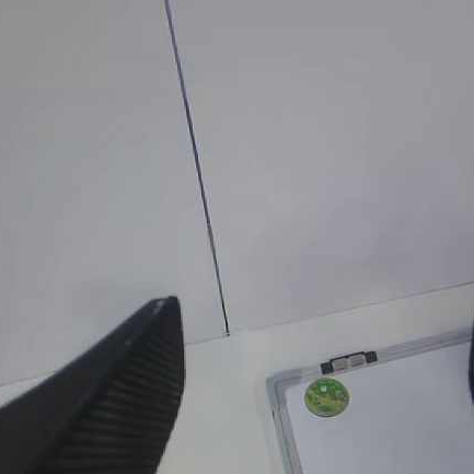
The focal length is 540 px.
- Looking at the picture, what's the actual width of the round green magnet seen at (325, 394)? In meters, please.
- 0.054 m
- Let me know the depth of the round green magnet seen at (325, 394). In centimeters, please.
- 66.6 cm
